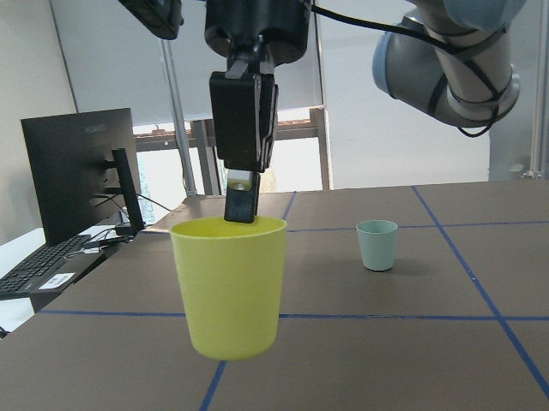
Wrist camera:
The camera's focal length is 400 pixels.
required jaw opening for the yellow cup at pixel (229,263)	3 inches
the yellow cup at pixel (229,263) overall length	4 inches
